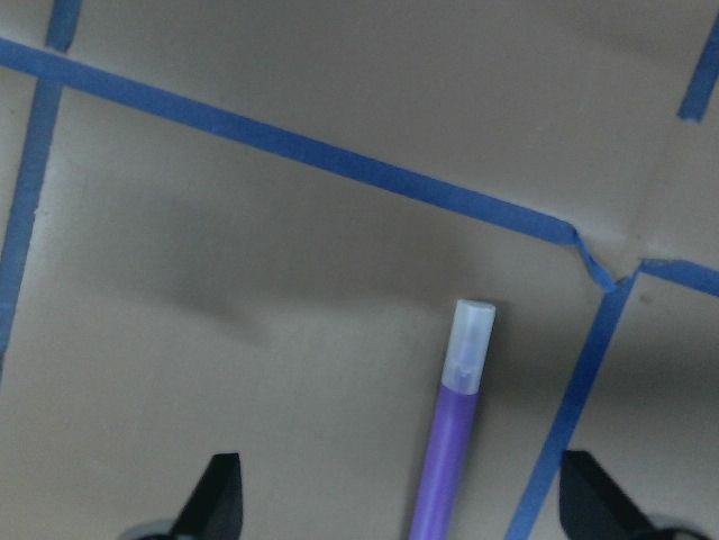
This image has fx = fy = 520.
How far in the gripper's pointing direction does the purple pen at (473, 317) lie beyond the fingertips, in cm?
Answer: 5.0
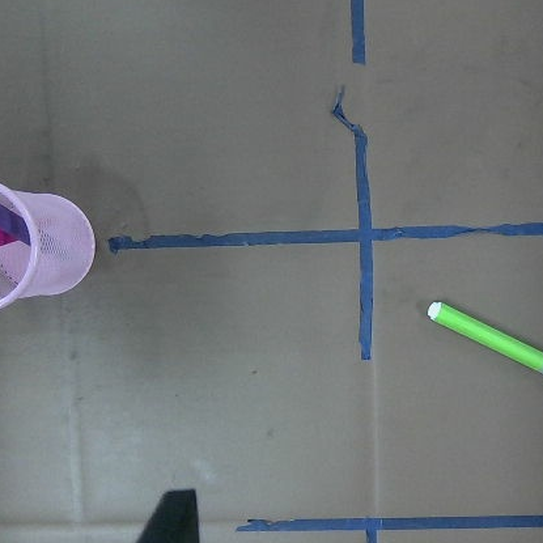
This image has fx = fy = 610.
How far in the gripper's pointing direction does the green pen at (444, 314) lie beyond the fingertips, in cm?
Answer: 32.0
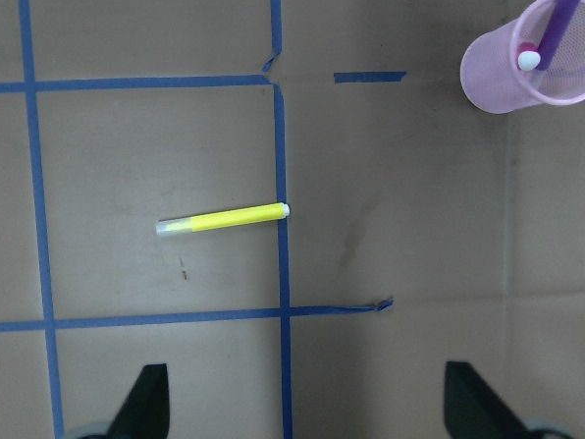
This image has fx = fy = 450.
How far in the gripper's pointing direction does the purple pen at (568, 1) lie beyond the fingertips, in cm?
Answer: 20.9
